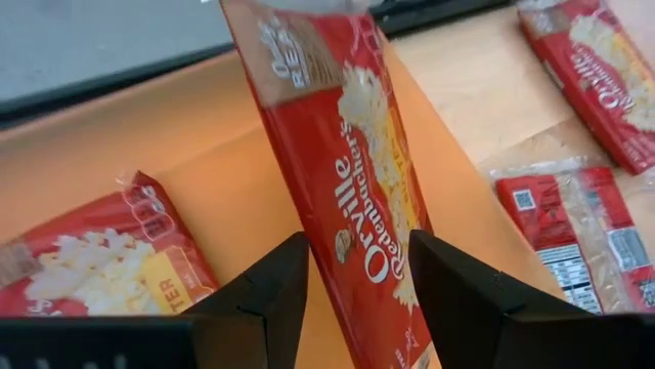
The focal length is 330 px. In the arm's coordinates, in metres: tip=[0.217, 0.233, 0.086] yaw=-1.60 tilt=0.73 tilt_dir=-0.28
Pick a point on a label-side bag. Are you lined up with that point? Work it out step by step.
Label-side bag: at (597, 67)
Where the gripper would land if lowered vertically: (358, 247)
Gap right in the picture ≈ 0.235 m
Gap up in the picture ≈ 0.172 m
Picture right, in the arm's axes = (cos(yaw), sin(yaw)) = (cos(-1.60), sin(-1.60)) = (-0.029, -1.000)
Picture up, in the arm's axes = (-sin(yaw), cos(yaw)) = (1.000, -0.029)
Move = gap right × picture right + gap up × picture up = 0.235 × (-0.029, -1.000) + 0.172 × (1.000, -0.029) = (0.165, -0.240) m
Goal = tip + move = (0.217, 0.233) + (0.165, -0.240) = (0.382, -0.007) m
Distance to move = √(0.165² + (-0.240)²) = 0.291 m
Lined up (within 0.02 m)? 0.291 ≥ 0.02, so no
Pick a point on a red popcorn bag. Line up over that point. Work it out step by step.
Red popcorn bag: at (107, 261)
Where the gripper would land if lowered vertically: (358, 247)
Gap right in the picture ≈ -0.102 m
Gap up in the picture ≈ 0.001 m
Picture right, in the arm's axes = (cos(yaw), sin(yaw)) = (cos(-1.60), sin(-1.60)) = (-0.029, -1.000)
Picture up, in the arm's axes = (-sin(yaw), cos(yaw)) = (1.000, -0.029)
Move = gap right × picture right + gap up × picture up = -0.102 × (-0.029, -1.000) + 0.001 × (1.000, -0.029) = (0.004, 0.102) m
Goal = tip + move = (0.217, 0.233) + (0.004, 0.102) = (0.221, 0.335) m
Distance to move = √(0.004² + 0.102²) = 0.102 m
Lined up to begin with (within 0.02 m)? 0.102 ≥ 0.02, so no
